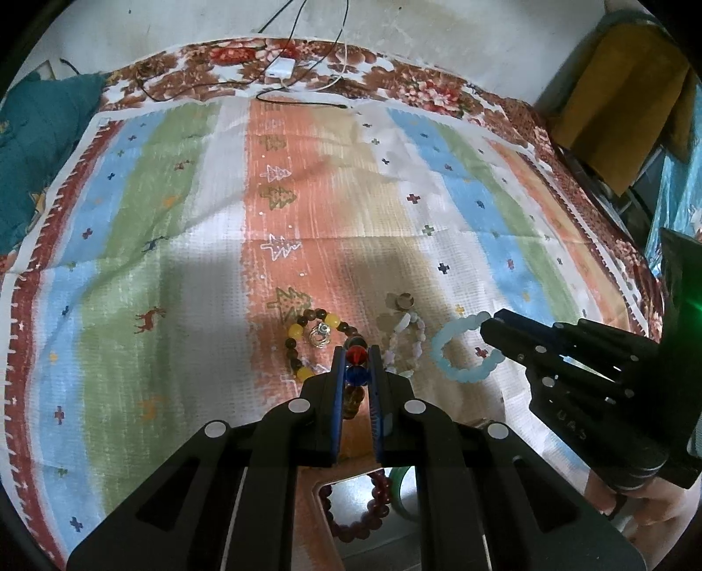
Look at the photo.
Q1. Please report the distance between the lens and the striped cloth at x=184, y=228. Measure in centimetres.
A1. 23.7 cm

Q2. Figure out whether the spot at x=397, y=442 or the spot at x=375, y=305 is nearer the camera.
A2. the spot at x=397, y=442

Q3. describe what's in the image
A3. Black gripper jaws reach over a bed with a multicolored striped cloth, where several beaded bracelets and a tray are laid out, and a hand is visible at the lower right.

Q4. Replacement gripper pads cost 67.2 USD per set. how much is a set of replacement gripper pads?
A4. A set costs 67.2 USD.

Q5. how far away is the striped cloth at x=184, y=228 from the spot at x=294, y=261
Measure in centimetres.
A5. 12.6 cm

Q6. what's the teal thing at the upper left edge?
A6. It looks like a teal pillow or cushion.

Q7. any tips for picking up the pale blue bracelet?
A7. Grip it lightly on the beads and lift slowly so the string isn't strained.

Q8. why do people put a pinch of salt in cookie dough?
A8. A little salt balances the sweetness and brings out the other flavors.

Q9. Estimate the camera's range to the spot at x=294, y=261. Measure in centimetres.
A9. 27.1 cm

